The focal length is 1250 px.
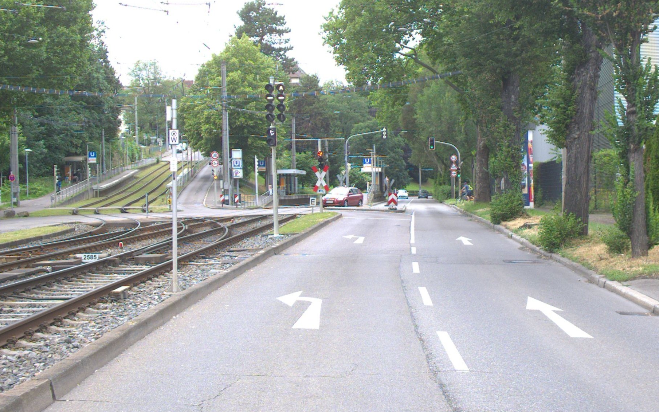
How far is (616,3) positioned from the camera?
71.6ft

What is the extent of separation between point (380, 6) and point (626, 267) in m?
45.4

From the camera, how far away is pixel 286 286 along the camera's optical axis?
1973cm

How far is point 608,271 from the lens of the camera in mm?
22424

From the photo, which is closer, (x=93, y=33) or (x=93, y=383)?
(x=93, y=383)

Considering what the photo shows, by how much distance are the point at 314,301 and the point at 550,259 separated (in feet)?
38.9

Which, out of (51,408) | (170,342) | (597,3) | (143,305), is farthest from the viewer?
(597,3)

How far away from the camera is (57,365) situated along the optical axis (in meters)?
10.5

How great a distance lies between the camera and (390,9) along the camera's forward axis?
6606 centimetres

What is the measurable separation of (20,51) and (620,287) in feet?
186

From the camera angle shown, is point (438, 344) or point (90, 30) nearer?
point (438, 344)

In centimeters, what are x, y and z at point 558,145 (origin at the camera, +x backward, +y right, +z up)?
(-2857, 525, 139)

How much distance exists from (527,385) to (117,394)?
3.34 metres

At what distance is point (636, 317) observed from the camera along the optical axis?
1639cm

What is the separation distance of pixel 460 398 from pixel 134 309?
7500 millimetres

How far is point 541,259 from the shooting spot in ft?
92.3

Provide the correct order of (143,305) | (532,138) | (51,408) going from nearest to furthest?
1. (51,408)
2. (143,305)
3. (532,138)

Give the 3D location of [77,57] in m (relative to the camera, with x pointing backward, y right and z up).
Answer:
(-76.04, -15.38, 8.99)

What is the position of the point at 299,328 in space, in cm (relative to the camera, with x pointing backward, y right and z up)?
(-1401, -33, -136)

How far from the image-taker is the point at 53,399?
839 cm

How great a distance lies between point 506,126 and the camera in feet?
178

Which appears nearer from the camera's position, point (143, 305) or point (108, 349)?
point (108, 349)

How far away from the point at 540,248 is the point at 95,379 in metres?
23.9
